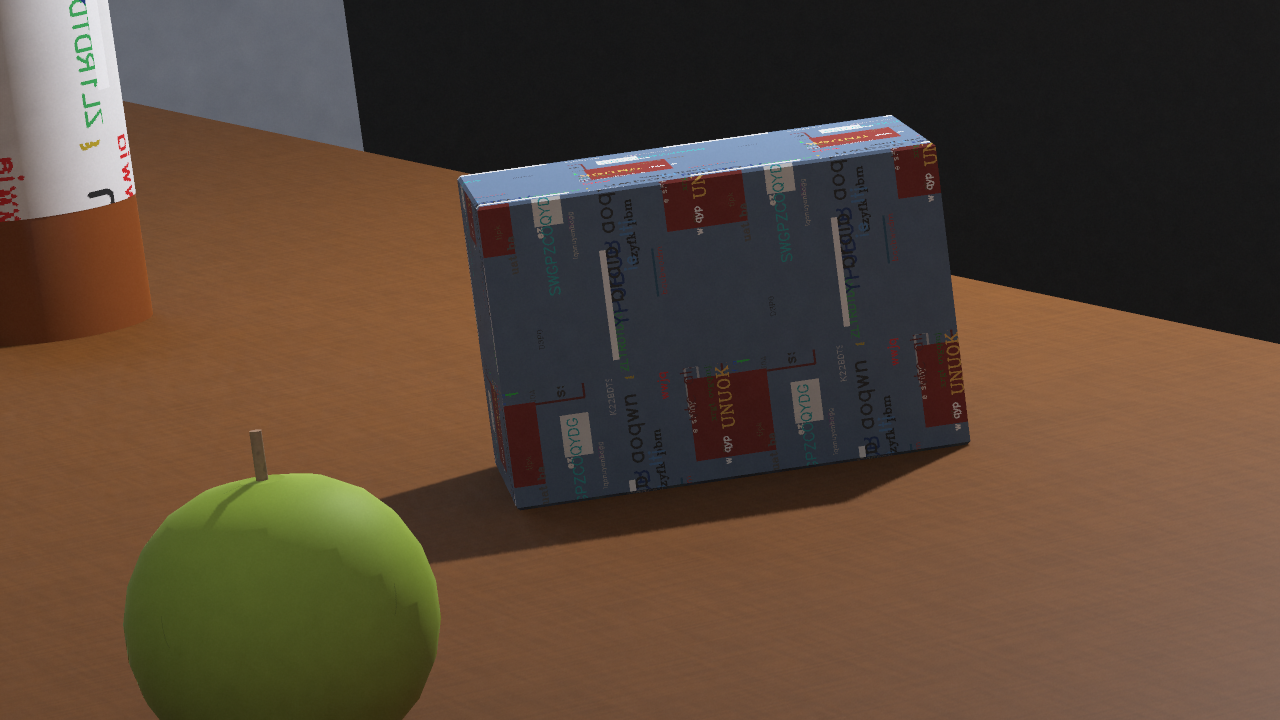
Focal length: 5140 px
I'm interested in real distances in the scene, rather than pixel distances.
**Question:** Any idea how far the point at (1149, 215) is from the point at (656, 175)?
**Answer:** 2 ft

**Question:** Any idea how far the point at (583, 149) is from the box at (714, 310)?
**Answer:** 4 ft

**Question:** Any idea how far the point at (562, 235) is from the point at (142, 221)?
**Answer:** 2 ft

